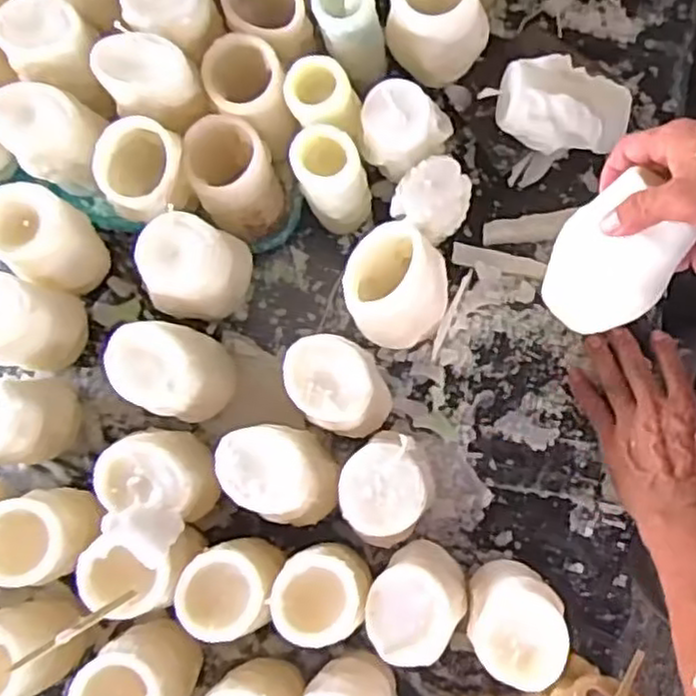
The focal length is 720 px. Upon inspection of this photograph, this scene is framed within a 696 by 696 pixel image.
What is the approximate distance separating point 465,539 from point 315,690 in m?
0.167

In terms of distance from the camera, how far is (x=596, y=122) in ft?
1.904

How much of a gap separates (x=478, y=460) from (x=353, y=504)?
0.143 meters

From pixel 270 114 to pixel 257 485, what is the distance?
290 millimetres

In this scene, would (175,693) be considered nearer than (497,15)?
Yes

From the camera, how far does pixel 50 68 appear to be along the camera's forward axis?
0.603 meters

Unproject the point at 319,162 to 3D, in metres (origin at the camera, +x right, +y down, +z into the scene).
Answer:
(-0.020, -0.140, 0.548)

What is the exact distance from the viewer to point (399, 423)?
2.000ft

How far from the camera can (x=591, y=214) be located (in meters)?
0.510

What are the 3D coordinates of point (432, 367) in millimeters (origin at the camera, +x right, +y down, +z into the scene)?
(73, 16, 615)

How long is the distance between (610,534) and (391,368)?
22.5cm

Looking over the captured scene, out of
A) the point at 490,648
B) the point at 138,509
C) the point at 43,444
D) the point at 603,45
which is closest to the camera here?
the point at 490,648

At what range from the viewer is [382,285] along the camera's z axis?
0.589 meters

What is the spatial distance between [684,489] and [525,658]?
160mm

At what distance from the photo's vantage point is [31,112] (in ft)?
1.906

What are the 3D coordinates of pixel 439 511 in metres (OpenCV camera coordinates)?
(0.076, 0.133, 0.588)

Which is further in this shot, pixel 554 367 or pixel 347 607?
pixel 554 367

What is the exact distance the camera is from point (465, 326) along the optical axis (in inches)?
24.10

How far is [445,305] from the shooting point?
0.595m

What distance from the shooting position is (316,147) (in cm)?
54.9

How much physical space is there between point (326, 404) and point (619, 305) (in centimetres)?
22.1

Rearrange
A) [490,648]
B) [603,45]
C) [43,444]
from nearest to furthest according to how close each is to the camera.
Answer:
[490,648]
[43,444]
[603,45]

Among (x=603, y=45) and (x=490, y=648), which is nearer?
(x=490, y=648)
